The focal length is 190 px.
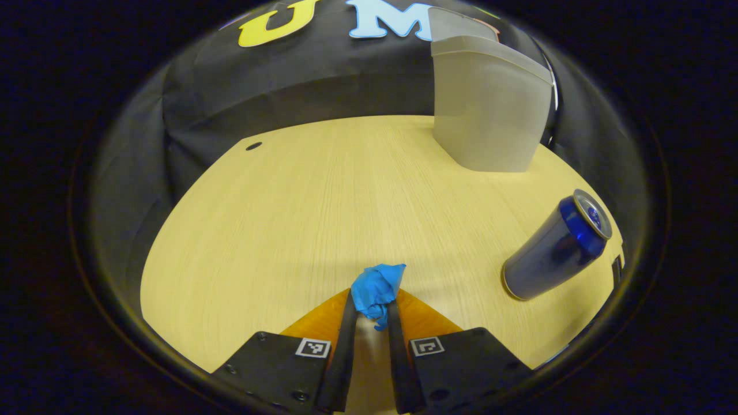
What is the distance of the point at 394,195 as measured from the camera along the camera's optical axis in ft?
0.817

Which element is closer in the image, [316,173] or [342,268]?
[342,268]

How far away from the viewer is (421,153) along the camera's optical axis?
1.099 feet

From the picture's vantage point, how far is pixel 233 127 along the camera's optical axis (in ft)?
1.677

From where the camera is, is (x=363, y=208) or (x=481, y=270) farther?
(x=363, y=208)

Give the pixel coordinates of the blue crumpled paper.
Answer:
(376, 290)

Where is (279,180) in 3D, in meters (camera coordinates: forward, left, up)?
(0.303, 0.162, 0.066)

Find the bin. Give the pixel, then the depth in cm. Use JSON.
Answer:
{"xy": [487, 109], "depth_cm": 18.8}

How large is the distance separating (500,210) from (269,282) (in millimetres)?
308

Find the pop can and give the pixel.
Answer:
(554, 248)

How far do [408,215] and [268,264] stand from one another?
0.584 ft

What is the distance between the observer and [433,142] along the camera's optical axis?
0.375 metres

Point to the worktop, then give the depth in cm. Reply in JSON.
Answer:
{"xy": [323, 196], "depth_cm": 25.9}

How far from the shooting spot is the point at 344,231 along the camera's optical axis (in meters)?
0.209

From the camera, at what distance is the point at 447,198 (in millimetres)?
237

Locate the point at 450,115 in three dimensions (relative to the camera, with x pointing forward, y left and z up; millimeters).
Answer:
(266, -148, 199)

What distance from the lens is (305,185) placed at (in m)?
0.283

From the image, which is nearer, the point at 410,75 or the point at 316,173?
the point at 316,173

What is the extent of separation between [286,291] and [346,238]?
92 millimetres

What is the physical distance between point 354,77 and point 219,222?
23.90 inches

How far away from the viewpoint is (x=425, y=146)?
0.359 metres
